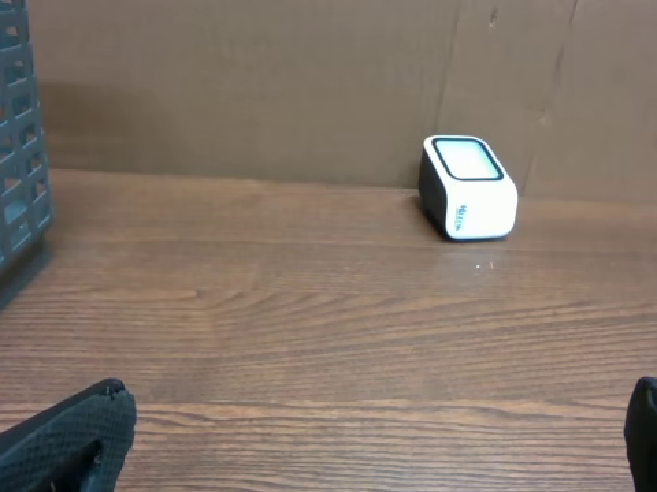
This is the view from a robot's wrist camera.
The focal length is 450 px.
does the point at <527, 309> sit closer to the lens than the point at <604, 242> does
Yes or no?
yes
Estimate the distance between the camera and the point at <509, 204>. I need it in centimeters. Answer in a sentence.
I'd estimate 48.6 centimetres.
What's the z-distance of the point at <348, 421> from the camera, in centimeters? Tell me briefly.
28.8 centimetres or so.
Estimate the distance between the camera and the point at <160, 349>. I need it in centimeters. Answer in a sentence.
That's 33.9 centimetres.
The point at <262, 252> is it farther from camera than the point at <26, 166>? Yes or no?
yes
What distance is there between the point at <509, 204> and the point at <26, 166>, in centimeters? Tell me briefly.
Approximately 45.7 centimetres.
